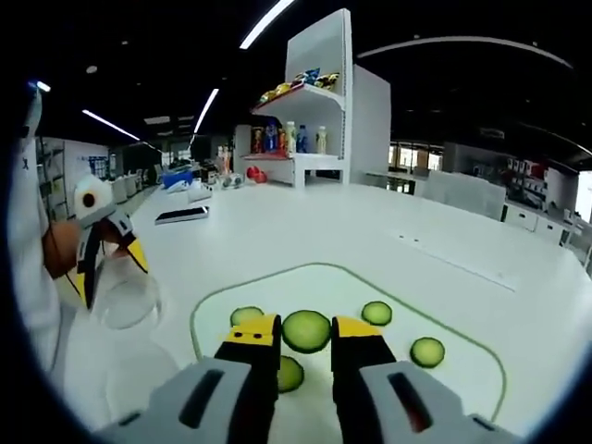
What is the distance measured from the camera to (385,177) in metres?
2.579

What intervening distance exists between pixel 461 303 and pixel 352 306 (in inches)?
5.67

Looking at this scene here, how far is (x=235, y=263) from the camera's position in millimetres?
270

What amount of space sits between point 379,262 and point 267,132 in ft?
3.511

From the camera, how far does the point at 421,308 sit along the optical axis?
0.175 meters

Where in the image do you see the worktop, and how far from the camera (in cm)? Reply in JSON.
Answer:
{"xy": [305, 227], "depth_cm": 42.0}

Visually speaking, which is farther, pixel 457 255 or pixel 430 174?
pixel 430 174

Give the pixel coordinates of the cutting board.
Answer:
(462,379)

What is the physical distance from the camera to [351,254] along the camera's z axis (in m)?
0.302

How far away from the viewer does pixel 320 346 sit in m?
0.092

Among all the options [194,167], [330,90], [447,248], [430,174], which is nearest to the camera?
[447,248]

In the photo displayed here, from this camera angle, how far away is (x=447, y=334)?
0.428 ft

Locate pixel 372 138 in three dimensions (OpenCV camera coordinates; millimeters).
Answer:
(1013, -1316, 2732)

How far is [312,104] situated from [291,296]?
1110 millimetres

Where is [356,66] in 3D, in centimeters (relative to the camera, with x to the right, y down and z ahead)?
(74.8, -238.4, 219.5)

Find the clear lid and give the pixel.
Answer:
(125, 301)

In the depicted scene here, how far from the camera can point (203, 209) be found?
50.2 centimetres

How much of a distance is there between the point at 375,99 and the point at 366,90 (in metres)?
0.238

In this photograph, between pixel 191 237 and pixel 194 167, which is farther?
pixel 194 167

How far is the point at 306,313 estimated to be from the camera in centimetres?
11.1
